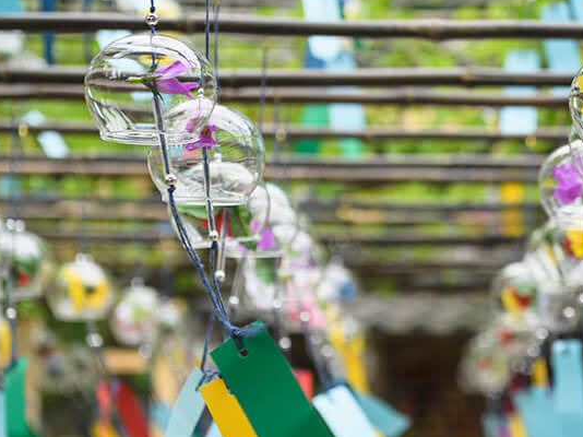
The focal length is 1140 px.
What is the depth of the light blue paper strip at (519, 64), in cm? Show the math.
Edges: (521, 49), (517, 135)
Real size: about 26.6 cm
Size in pixels = sqrt((521 - 517)^2 + (135 - 49)^2) = 86 px
Distance from the camera = focal length * real size / size in pixels = 1140 * 26.6 / 86 = 352.6 cm
